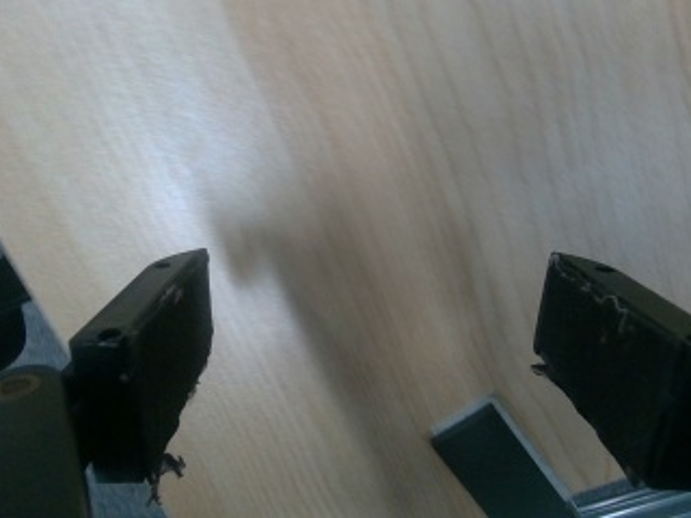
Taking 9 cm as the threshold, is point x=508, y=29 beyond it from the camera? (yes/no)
Yes

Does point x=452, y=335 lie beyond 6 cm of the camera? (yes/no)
Yes

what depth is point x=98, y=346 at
6.3 cm

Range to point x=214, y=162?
11.6 cm

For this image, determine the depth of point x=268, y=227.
12.1 cm

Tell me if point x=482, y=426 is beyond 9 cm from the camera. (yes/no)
Yes

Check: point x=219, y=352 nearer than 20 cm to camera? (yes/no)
Yes

